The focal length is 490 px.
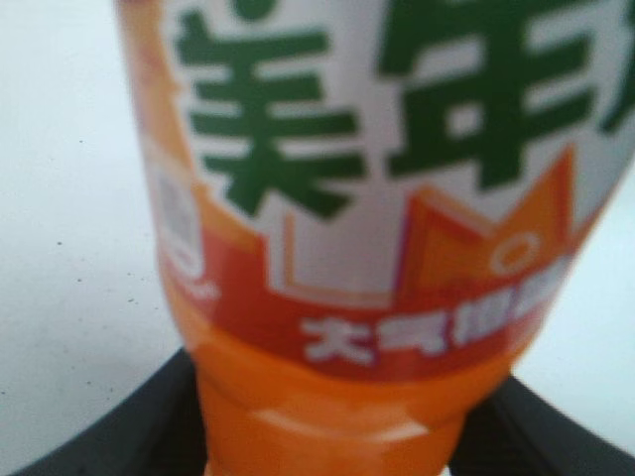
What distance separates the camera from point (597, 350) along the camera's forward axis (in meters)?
0.204

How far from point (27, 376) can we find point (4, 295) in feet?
0.128

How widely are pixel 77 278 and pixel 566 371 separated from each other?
0.204 m

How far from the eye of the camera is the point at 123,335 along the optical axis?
0.189m

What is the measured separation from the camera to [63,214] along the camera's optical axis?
0.221 meters

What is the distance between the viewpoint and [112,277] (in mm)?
204

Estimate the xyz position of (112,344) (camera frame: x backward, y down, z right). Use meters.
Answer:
(-0.187, 0.047, -0.078)

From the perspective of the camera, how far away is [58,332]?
0.189 meters

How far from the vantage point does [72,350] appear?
185mm

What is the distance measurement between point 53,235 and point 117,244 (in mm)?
29

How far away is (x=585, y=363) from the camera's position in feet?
0.660

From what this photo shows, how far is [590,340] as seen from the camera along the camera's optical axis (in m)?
0.206

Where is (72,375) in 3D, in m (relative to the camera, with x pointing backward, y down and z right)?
(-0.179, 0.056, -0.089)

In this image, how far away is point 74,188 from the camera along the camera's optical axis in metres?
0.226

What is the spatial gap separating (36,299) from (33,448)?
5.9cm

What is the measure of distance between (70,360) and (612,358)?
214 millimetres

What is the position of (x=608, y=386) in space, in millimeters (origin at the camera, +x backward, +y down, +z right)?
(-197, 66, 116)
